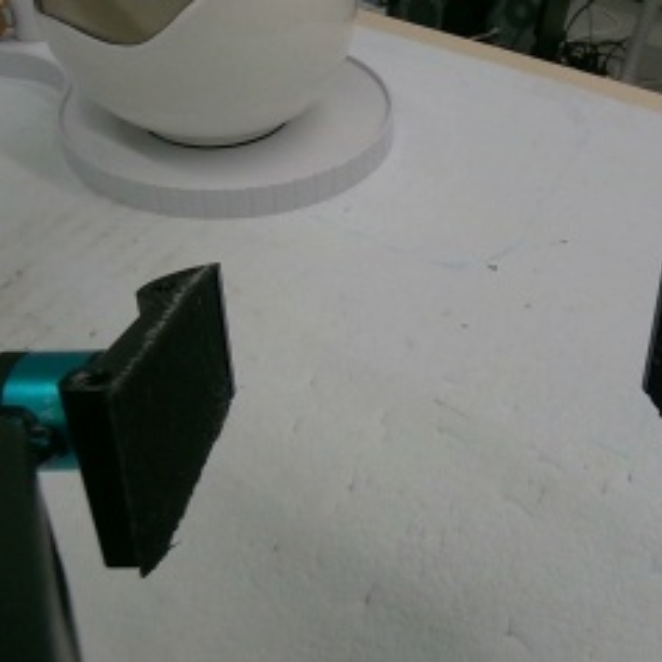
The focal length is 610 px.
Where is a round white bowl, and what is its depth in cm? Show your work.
Location: (227, 74)
Opposite edges: (68, 72), (333, 72)
Apparent size = 333 - 68 = 265 px
Actual size ~ 10.9 cm
Depth = focal length * actual size / apparent size = 610 * 10.9 / 265 = 25.1 cm
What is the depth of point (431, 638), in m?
0.153
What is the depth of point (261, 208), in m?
0.267
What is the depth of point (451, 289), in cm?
24.4
